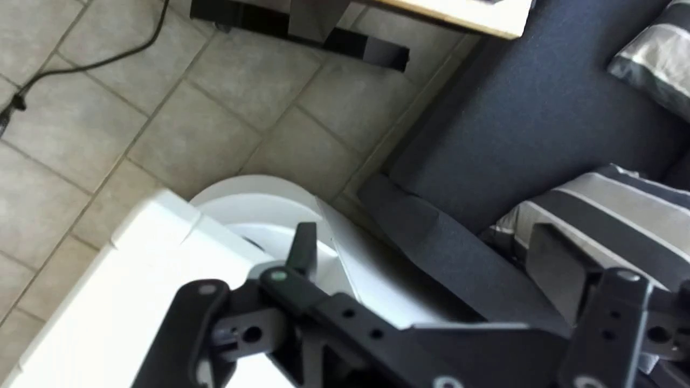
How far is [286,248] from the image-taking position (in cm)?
73.9

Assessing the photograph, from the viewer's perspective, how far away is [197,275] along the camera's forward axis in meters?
0.388

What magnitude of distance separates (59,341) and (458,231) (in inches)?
27.53

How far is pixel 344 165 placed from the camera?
136.7 cm

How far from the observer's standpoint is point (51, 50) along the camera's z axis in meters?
1.150

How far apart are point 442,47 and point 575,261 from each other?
51.92 inches

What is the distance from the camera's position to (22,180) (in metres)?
1.220

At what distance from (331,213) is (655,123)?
34.63 inches

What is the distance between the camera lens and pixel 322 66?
4.177 feet

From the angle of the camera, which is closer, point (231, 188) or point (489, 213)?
point (489, 213)

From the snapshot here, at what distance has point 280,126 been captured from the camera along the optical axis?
1300mm

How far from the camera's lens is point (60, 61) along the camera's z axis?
1.160 meters

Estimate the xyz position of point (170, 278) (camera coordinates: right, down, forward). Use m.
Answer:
(-0.173, 0.081, 0.386)

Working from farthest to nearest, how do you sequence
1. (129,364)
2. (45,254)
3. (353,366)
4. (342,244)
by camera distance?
(45,254) > (342,244) > (129,364) > (353,366)

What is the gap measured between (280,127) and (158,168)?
1.345ft

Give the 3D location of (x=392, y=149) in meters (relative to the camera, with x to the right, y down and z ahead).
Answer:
(0.157, -0.161, 1.380)

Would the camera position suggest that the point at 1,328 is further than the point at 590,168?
Yes

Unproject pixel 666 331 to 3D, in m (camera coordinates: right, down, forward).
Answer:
(0.090, 0.038, 0.112)

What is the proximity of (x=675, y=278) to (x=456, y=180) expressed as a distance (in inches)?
17.78

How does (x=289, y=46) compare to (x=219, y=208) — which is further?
(x=289, y=46)

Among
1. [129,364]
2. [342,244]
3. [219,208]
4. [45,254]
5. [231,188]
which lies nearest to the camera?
[129,364]

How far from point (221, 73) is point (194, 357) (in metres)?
1.274

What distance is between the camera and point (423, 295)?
0.995 m
